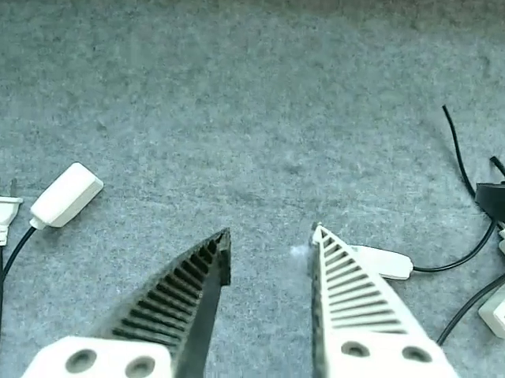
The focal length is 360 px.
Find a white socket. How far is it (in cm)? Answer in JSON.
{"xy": [67, 194], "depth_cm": 25.9}
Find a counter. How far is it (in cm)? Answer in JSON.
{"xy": [260, 94], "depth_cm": 32.6}
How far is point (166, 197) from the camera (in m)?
0.294
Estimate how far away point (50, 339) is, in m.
0.262
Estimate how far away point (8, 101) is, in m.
0.294
